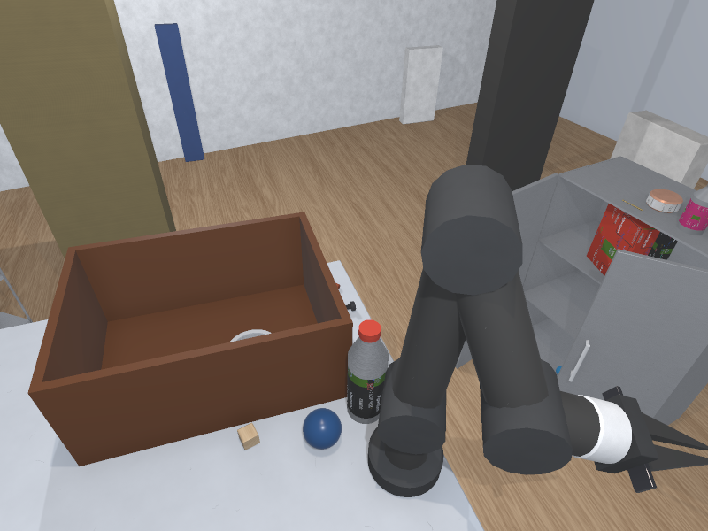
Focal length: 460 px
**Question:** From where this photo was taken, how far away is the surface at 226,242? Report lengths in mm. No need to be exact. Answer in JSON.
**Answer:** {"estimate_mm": 830}

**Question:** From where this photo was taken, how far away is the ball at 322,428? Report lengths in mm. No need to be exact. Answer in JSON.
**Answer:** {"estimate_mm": 638}

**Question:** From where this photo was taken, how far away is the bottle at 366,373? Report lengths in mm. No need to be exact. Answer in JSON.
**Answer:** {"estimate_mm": 627}

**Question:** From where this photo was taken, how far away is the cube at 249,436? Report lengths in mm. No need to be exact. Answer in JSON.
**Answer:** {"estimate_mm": 657}

